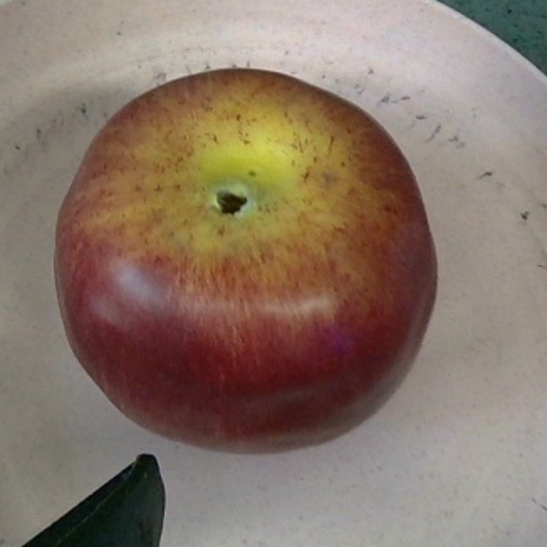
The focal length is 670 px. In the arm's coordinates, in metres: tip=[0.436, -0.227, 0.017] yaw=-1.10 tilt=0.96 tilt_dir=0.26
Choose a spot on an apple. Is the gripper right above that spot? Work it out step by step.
Apple: pixel (245, 267)
Spot straight below the gripper: (303, 542)
Offset right in the image ≈ -0.029 m
Offset up in the image ≈ 0.035 m
Image right, in the arm's axes = (cos(yaw), sin(yaw)) = (cos(-1.10), sin(-1.10)) = (0.454, -0.891)
Image up, in the arm's axes = (-sin(yaw), cos(yaw)) = (0.891, 0.454)
Move = offset right × image right + offset up × image up = -0.029 × (0.454, -0.891) + 0.035 × (0.891, 0.454) = (0.018, 0.042) m
Goal = tip + move = (0.436, -0.227) + (0.018, 0.042) = (0.454, -0.185) m
Length of the move = √(0.018² + 0.042²) = 0.046 m
Lined up (within 0.02 m)? 0.046 ≥ 0.02, so no
